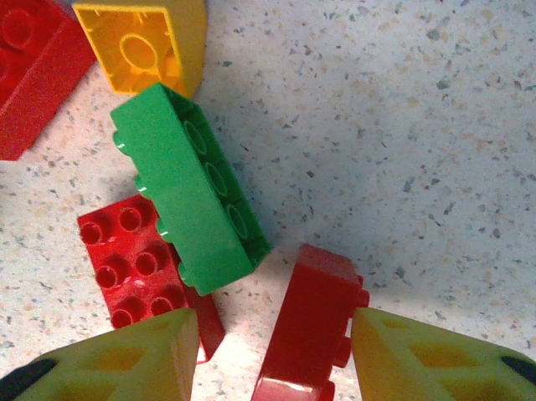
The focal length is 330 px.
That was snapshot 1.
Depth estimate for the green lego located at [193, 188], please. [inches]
3.8
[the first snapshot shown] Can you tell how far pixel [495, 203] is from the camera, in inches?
4.4
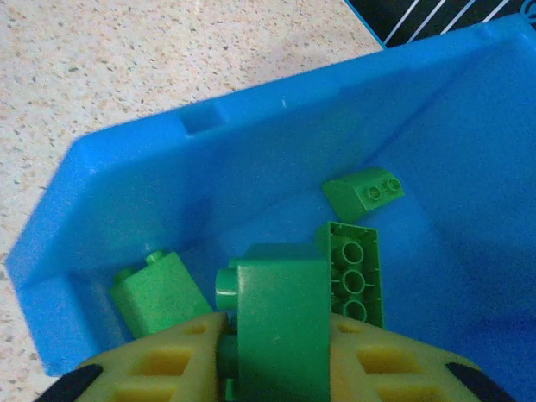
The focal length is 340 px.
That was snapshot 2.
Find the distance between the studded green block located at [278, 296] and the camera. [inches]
2.7
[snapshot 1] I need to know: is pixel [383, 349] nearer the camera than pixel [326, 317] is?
yes
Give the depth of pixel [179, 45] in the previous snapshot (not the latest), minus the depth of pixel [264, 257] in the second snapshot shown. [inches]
1.3
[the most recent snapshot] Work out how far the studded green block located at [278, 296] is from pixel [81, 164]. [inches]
2.1
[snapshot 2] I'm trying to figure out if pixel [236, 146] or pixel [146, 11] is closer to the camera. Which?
pixel [236, 146]
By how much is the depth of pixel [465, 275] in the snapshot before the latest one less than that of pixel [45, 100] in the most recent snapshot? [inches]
3.3
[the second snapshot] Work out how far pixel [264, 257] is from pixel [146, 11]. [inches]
9.7
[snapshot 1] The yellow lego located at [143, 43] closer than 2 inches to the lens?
no
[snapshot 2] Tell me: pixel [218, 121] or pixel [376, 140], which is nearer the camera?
pixel [218, 121]
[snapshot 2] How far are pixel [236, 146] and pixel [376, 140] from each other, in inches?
4.7
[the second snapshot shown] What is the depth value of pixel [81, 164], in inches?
3.1
